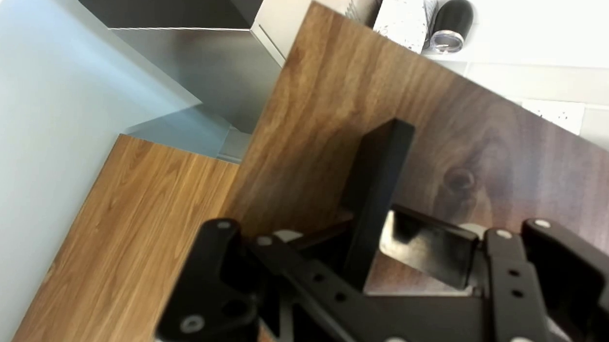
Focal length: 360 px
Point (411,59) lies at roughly 0.162 meters from the camera.
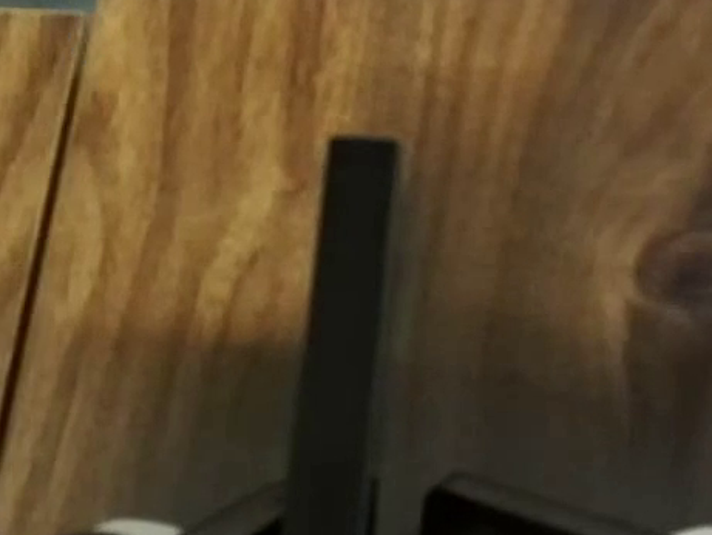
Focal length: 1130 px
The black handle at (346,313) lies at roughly 0.140 meters from the camera.
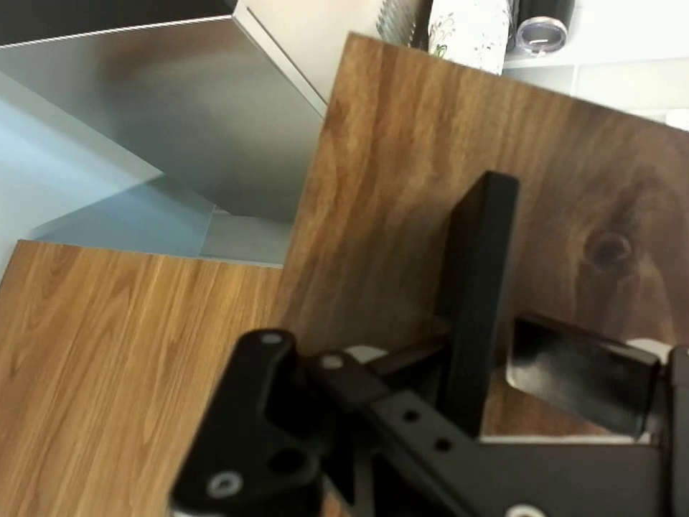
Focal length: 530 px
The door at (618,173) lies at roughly 0.167 meters from the camera.
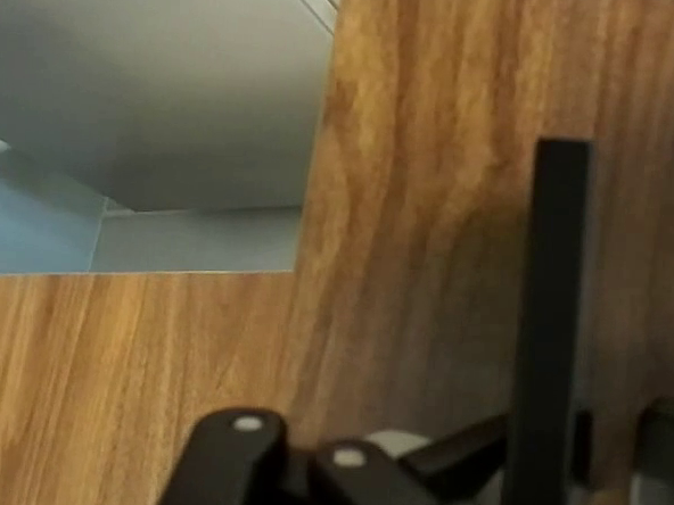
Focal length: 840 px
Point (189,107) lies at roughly 0.677 meters from the camera.
